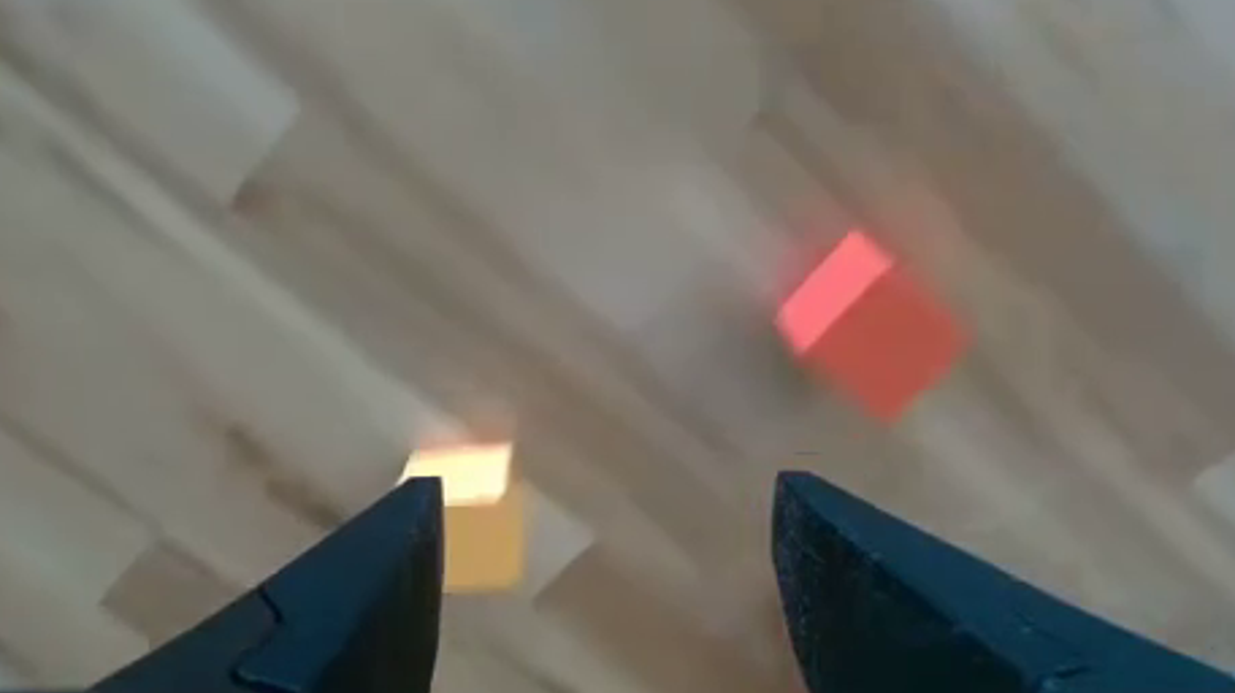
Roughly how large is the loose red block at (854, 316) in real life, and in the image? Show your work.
Real span ≈ 4.2 cm
Edge pixels: (809, 271), (926, 388)
Apparent span = √((926 - 809)² + (388 - 271)²) = 165 px
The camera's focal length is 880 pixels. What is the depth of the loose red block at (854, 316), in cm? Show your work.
Depth = focal length × real span / apparent span = 880 × 4.2 / 165 = 22.4 cm
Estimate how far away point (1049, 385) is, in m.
0.247
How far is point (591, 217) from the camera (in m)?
0.234
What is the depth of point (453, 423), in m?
0.259
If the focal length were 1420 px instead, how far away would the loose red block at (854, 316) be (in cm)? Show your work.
Depth = focal length × real span / apparent span = 1420 × 4.2 / 165 = 36.1 cm
